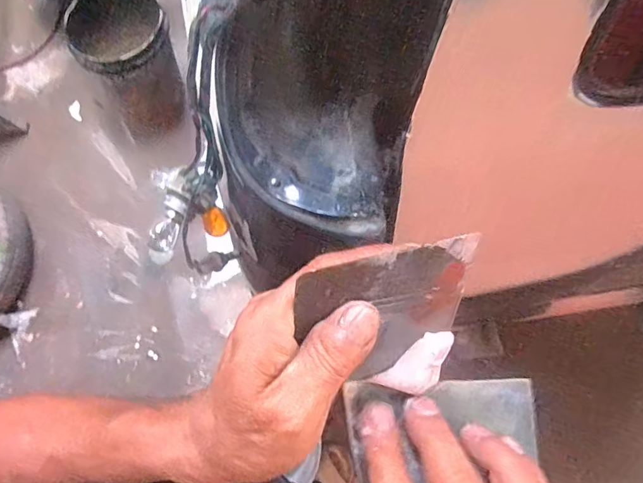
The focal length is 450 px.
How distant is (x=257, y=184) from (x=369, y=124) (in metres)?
0.095

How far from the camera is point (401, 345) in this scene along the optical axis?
0.241 metres

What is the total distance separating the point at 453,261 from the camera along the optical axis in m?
0.221

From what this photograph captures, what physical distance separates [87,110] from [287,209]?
1.704 metres

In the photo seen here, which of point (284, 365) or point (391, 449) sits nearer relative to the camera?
point (284, 365)

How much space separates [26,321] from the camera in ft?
4.435

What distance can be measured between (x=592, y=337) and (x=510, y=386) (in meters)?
0.875

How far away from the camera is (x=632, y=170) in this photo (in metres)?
0.938

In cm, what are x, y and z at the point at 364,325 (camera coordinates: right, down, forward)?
(1.9, 3.8, 20.9)

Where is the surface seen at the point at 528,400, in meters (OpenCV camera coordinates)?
(0.122, 0.094, 0.282)

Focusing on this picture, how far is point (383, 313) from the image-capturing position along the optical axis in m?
0.226

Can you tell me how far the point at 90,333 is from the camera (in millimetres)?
1367

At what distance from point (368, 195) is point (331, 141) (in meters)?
0.049

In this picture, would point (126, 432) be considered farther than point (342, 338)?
Yes

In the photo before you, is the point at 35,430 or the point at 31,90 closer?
the point at 35,430

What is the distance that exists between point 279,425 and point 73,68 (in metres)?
1.898

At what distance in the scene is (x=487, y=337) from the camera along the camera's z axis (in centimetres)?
87.7

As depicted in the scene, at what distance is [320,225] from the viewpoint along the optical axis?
12.17 inches

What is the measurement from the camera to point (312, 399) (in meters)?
0.197

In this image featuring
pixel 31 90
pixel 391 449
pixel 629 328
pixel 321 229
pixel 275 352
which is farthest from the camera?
pixel 31 90

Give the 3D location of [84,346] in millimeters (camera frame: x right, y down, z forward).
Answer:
(-763, 338, 1352)

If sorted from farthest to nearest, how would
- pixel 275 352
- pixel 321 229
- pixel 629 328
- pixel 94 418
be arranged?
1. pixel 629 328
2. pixel 321 229
3. pixel 94 418
4. pixel 275 352

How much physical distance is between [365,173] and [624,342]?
2.994 feet
